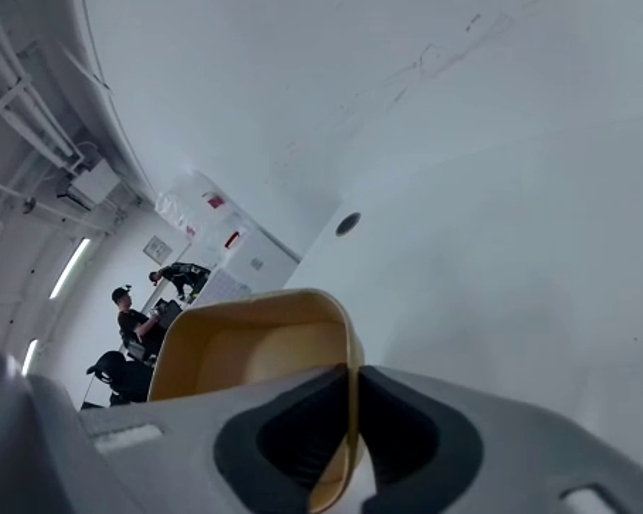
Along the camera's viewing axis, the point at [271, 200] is 0.875 m out.
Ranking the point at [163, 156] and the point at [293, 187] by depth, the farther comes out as the point at [163, 156].
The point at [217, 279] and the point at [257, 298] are 2.701 m apart.
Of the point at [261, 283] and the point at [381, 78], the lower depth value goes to the point at [381, 78].
